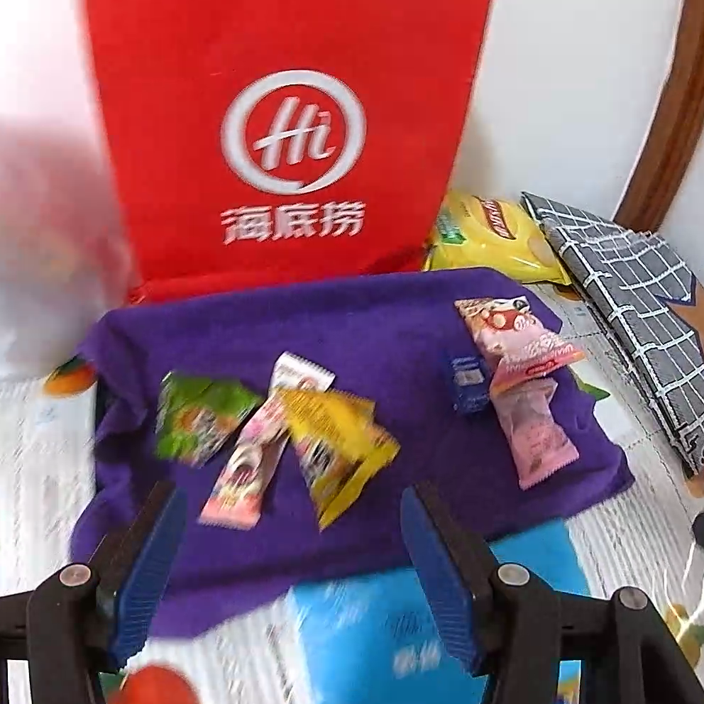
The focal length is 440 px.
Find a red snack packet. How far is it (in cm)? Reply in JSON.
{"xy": [507, 335], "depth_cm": 27.6}
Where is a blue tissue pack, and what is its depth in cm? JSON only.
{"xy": [385, 684], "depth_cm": 14.8}
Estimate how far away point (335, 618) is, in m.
0.167
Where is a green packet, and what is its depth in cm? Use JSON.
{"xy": [200, 411], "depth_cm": 23.5}
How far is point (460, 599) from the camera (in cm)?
7.0
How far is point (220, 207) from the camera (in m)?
0.263
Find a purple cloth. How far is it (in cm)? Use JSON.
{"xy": [381, 331], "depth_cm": 33.8}
